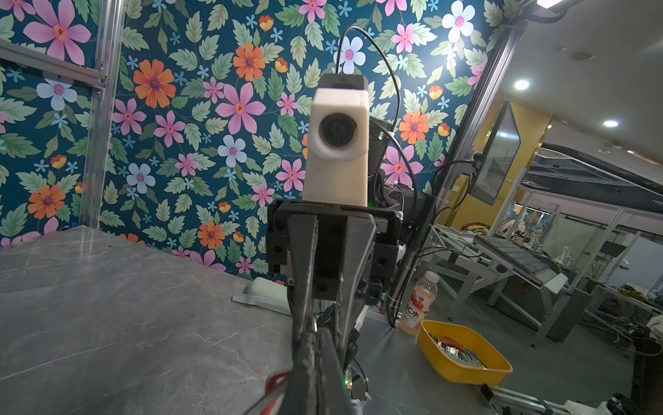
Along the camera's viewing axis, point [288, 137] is 69.7cm out.
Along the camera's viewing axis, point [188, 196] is 73.7cm out.
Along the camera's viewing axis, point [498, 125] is 53.1cm out.
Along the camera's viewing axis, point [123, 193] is 73.0cm out.
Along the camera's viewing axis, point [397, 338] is 70.8cm out.
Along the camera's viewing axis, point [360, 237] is 15.2cm out.
